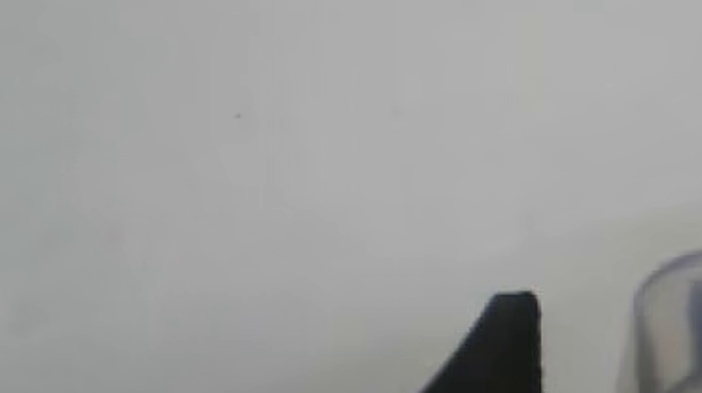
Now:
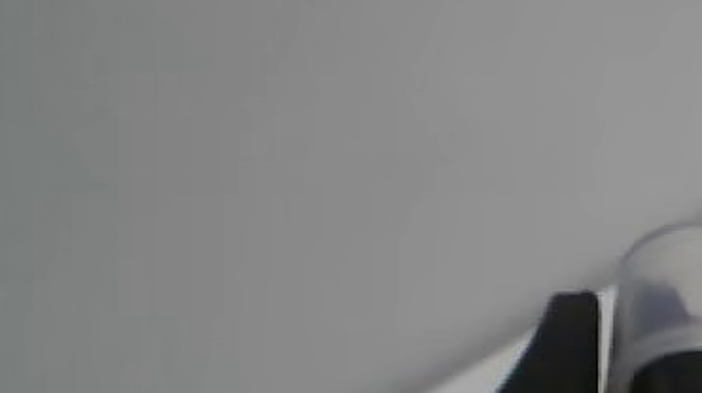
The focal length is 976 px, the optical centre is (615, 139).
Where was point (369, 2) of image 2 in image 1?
out of view
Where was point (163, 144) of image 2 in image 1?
out of view
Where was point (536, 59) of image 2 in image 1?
out of view
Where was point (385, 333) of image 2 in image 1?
out of view
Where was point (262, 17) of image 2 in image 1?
out of view
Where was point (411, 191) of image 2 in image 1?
out of view
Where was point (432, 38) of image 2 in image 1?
out of view
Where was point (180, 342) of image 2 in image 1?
out of view
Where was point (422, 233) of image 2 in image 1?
out of view
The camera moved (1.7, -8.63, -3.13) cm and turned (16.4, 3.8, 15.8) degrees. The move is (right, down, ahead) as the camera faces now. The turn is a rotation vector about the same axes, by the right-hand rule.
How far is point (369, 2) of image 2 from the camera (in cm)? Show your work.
Match in image 1: out of view, so can't triangulate
Depth by eye ~ 33.0 cm
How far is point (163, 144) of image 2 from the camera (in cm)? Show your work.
Match in image 1: out of view, so can't triangulate
Depth by eye ~ 31.2 cm
